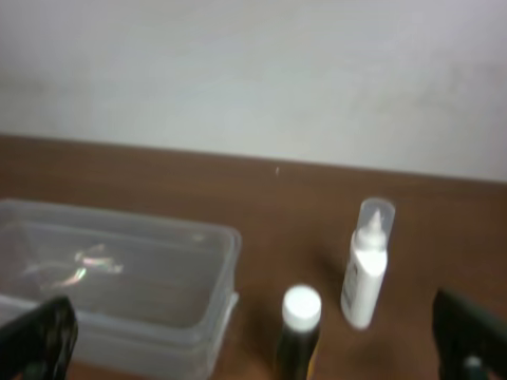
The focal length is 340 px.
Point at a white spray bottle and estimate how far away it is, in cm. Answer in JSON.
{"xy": [368, 262], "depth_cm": 32.3}
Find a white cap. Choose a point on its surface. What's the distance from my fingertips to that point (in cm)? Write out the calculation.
Where the fingertips would meet: at (239, 314), depth ≈ 9.5 cm
White cap: at (302, 299), depth ≈ 27.0 cm
Forward = object depth − fingertip depth = 27.0 − 9.5 = 17.5 cm
Right of the fingertips ≈ 5.0 cm
Down from the fingertips ≈ 5.2 cm
Total distance = √(forward² + right² + down²) = √(17.5² + 5.0² + 5.2²) = 18.9 cm
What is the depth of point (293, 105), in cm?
62.1
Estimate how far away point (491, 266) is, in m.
0.435
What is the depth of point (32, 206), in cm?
42.1
